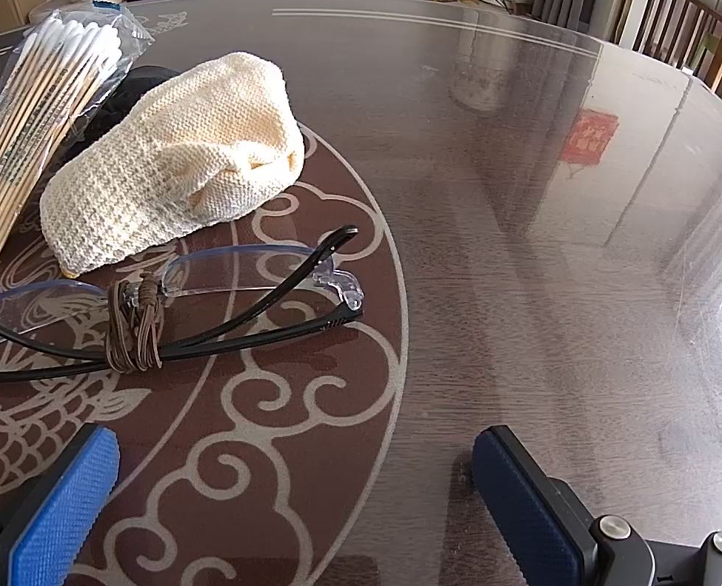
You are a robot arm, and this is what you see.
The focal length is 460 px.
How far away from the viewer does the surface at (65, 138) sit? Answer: 128 mm
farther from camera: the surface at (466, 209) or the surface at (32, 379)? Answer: The surface at (466, 209)
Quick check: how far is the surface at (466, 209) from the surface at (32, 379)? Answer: 167 mm
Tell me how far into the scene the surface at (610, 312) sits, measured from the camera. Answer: 156 mm
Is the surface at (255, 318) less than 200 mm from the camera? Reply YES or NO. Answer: YES
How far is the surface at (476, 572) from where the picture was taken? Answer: 97 mm
